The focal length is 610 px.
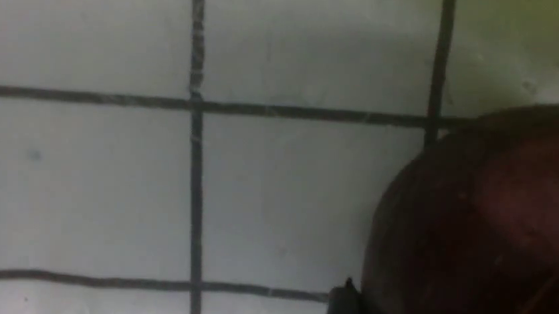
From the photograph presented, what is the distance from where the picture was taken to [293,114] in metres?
0.13

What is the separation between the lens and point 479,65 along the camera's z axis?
0.13 meters

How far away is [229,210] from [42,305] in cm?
5.1

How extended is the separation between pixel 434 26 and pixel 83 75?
0.246ft

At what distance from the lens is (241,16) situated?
0.422 ft

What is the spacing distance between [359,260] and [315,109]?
0.117 feet

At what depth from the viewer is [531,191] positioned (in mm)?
89

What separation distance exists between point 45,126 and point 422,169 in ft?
0.27

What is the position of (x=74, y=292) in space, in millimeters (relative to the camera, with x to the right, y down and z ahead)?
(-48, 32, 142)

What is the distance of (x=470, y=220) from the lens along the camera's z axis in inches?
3.60

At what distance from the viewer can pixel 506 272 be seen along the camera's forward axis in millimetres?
87

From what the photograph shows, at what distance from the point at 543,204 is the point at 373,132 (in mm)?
48

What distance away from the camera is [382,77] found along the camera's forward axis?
0.422 feet

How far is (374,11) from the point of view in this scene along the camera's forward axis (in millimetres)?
126

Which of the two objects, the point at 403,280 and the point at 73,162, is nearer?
the point at 403,280

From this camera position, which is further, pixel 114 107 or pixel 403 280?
pixel 114 107

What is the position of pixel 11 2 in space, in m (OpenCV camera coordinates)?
(-0.057, -0.033, 0.131)

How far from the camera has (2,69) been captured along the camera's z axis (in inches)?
5.28

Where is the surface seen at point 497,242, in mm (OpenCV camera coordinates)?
(32, 13, 88)

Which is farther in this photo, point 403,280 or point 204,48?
point 204,48

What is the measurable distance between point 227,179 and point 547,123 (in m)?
0.07
